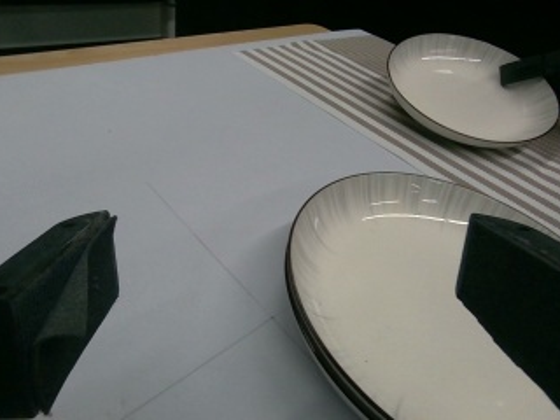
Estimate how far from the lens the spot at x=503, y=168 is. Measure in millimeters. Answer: approximately 375 mm
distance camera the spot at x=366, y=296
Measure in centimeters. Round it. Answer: approximately 22 cm
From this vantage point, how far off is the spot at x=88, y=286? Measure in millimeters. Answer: approximately 75 mm
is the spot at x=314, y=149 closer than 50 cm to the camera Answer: yes
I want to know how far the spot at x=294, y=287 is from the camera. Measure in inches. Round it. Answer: approximately 7 in
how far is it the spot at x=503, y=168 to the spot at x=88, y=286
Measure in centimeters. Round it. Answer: approximately 39 cm
